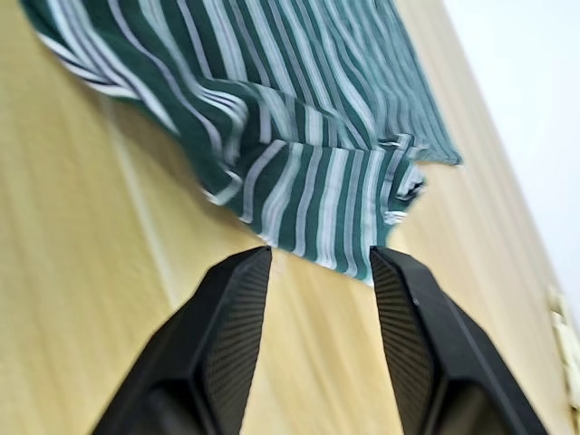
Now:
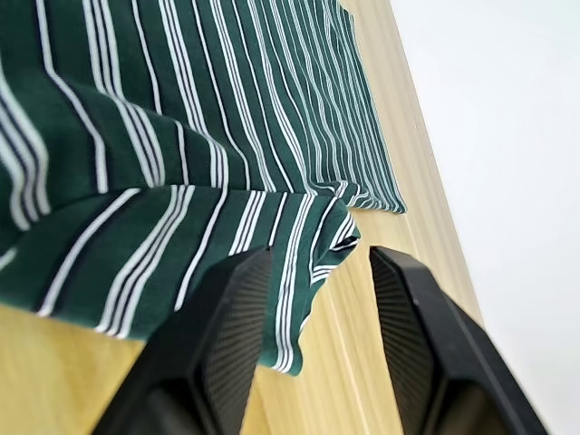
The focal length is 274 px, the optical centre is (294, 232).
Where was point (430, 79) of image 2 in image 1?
[476, 16]
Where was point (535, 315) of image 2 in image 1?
out of view
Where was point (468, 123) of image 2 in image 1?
[526, 57]
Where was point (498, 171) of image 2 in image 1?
[567, 104]
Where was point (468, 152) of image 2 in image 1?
[529, 88]
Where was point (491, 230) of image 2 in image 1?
[565, 171]
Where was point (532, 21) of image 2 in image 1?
out of view
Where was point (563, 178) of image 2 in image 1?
out of view
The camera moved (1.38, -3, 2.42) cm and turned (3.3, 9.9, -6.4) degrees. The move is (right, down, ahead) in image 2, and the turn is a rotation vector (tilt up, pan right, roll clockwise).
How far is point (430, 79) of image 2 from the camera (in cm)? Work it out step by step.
Same point in image 1: (476, 16)
Lens distortion: small
Without the rotation = (476, 16) rotated by (-3.3, -9.9, 6.4) degrees = (427, 75)
Parallax in y = 75 − 79 = -4 px, too small to triangulate
Depth by eye ≈ 66.0 cm
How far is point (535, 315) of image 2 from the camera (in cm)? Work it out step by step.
Same point in image 1: out of view, so can't triangulate
Depth by eye ≈ 61.7 cm
